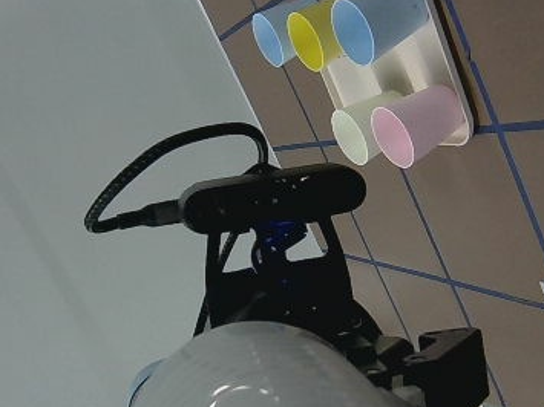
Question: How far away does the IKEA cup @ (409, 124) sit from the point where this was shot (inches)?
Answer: 30.3

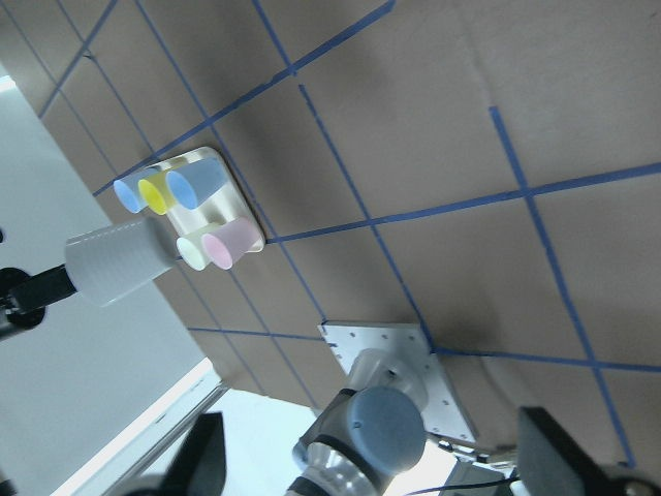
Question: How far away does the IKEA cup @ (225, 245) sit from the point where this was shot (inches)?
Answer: 33.2

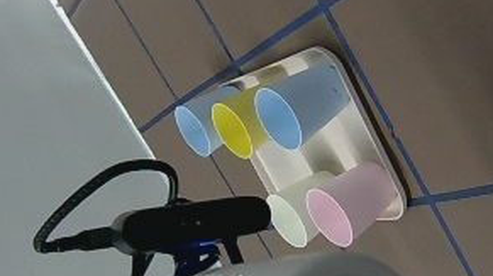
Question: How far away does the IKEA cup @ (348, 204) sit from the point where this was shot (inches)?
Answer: 33.7

